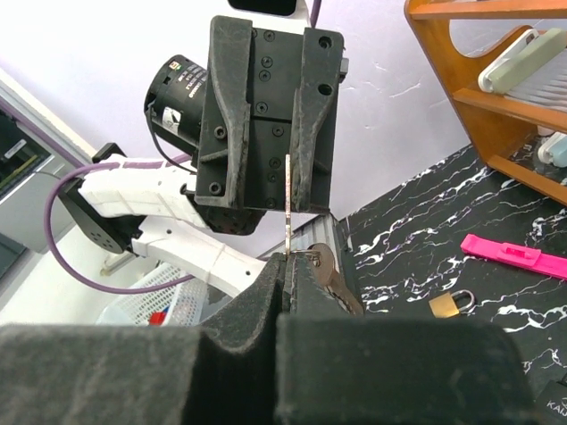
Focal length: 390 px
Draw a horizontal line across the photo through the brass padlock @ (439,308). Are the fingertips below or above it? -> Above
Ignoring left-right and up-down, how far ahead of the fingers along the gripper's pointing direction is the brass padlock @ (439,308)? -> 15.0 cm
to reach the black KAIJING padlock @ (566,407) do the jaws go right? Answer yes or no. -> Yes
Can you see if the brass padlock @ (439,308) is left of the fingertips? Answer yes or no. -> No
